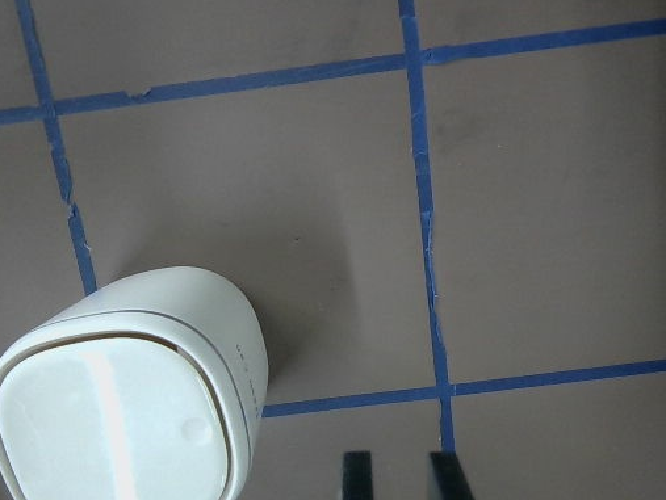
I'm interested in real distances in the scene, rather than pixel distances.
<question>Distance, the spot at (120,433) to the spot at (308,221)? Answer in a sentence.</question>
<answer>In the real scene, the spot at (120,433) and the spot at (308,221) are separated by 184 millimetres, point to point.</answer>
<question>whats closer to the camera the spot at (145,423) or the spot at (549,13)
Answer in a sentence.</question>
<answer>Of the spot at (145,423) and the spot at (549,13), nearest the camera position is the spot at (145,423).</answer>
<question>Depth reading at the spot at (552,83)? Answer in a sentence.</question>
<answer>The distance between the camera and the spot at (552,83) comes out to 396 millimetres.</answer>
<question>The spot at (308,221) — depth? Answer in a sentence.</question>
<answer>Relative to the camera, the spot at (308,221) sits at a depth of 424 millimetres.</answer>
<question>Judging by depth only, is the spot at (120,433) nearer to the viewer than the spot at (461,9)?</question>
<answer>yes</answer>
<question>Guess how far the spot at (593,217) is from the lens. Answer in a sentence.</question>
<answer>The z-distance from the camera to the spot at (593,217) is 416 millimetres.</answer>
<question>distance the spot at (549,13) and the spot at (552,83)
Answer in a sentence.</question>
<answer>The distance separating the spot at (549,13) and the spot at (552,83) is roughly 43 millimetres.</answer>
